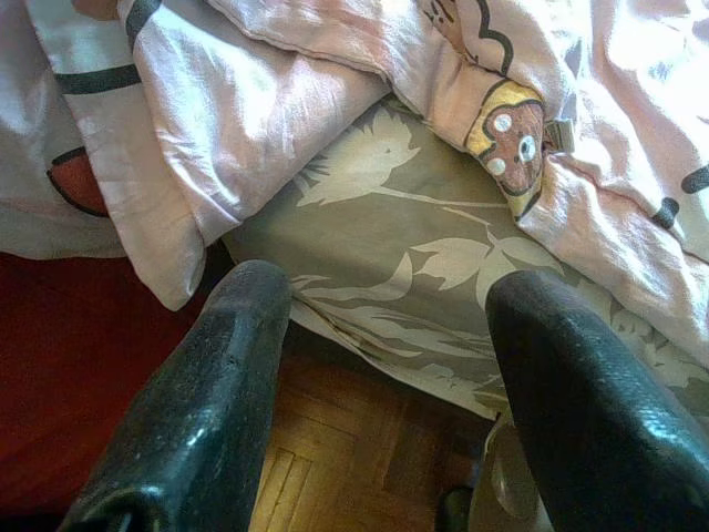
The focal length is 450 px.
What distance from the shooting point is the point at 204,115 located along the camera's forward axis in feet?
0.806

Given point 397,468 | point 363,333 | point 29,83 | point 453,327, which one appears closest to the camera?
point 29,83

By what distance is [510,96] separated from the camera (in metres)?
0.243

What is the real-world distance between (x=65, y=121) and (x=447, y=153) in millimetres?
221

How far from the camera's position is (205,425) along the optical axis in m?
0.055

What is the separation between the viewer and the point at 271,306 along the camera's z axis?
0.272 ft

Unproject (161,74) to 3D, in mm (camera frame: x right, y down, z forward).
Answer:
(-103, -102, 237)

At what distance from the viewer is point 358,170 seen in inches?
11.07

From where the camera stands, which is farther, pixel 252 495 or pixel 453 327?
pixel 453 327

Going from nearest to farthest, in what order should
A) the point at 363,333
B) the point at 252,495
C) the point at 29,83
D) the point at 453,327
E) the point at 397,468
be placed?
the point at 252,495, the point at 29,83, the point at 453,327, the point at 363,333, the point at 397,468

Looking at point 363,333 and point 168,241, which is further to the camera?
point 363,333

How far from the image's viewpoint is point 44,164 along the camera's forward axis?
258 millimetres

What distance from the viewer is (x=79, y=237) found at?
0.999ft

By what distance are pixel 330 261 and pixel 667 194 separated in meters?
0.203

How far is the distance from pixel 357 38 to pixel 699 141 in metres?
0.203

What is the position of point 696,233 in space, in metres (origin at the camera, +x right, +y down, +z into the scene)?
(0.186, -0.018, 0.242)

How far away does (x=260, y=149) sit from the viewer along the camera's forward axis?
255mm

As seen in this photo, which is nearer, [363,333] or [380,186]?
[380,186]

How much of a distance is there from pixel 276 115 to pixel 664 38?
243 mm

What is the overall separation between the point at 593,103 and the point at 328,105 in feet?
0.515

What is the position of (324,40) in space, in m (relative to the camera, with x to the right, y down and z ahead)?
(-0.019, -0.134, 0.263)

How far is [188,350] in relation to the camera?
65 mm

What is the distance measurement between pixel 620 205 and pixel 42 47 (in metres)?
0.329
